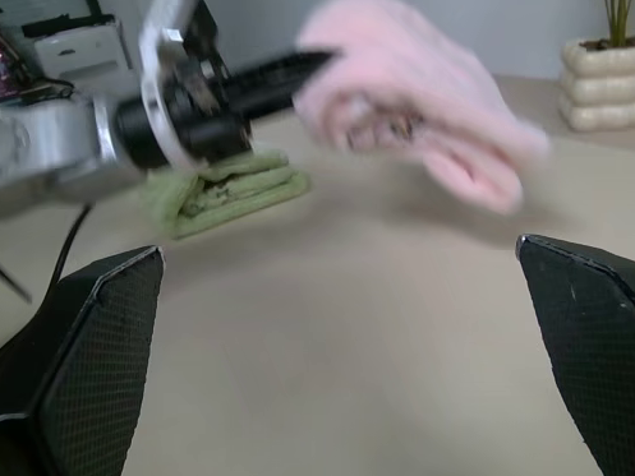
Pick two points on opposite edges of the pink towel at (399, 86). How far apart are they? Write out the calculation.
True size ≈ 15.9 cm
Edges: (297, 45), (548, 148)
Apparent size = √((548 − 297)² + (148 − 45)²) = 271 px
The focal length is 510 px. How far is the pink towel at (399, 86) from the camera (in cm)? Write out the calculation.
Depth = focal length × true size ÷ apparent size = 510 × 15.9 ÷ 271 = 29.9 cm
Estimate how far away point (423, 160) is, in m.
0.313
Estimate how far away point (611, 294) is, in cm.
7.1
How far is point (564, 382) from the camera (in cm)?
8.5
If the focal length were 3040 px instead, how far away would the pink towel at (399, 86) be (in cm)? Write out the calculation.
Depth = focal length × true size ÷ apparent size = 3040 × 15.9 ÷ 271 = 178.4 cm
